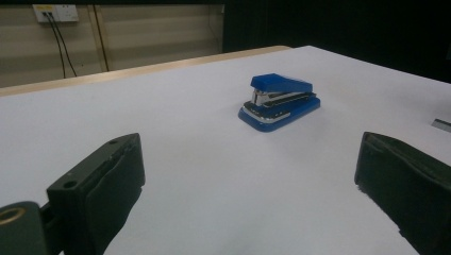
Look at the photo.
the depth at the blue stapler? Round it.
0.31 metres or so.

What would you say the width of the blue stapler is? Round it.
I'd say 0.07 metres.

